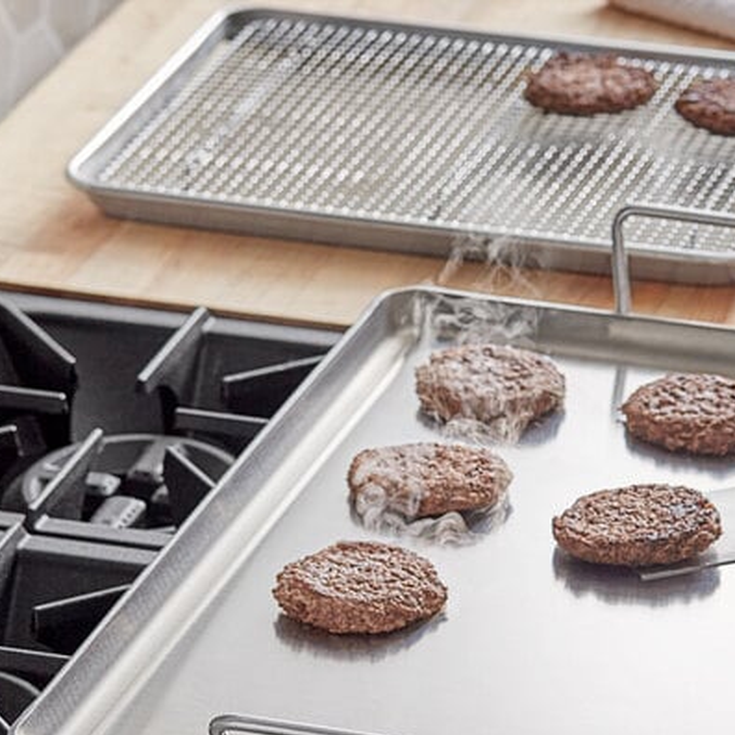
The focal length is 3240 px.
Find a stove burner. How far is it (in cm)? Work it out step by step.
Pixel: (130, 480)
Endpoints: (2, 493), (230, 465)
Size in pixels = √((230 − 2)² + (493 − 465)²) = 230 px
Actual size ≈ 13.7 cm
Distance from the camera = focal length × actual size ÷ size in pixels = 3240 × 13.7 ÷ 230 = 193.0 cm
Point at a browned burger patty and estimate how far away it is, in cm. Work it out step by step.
Pixel: (360, 589)
Endpoints: (274, 589), (447, 589)
Size in pixels = 447 − 274 = 173 px
Actual size ≈ 9.0 cm
Distance from the camera = focal length × actual size ÷ size in pixels = 3240 × 9.0 ÷ 173 = 168.6 cm
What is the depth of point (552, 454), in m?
1.865
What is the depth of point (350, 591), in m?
1.685
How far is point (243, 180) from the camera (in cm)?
224.4
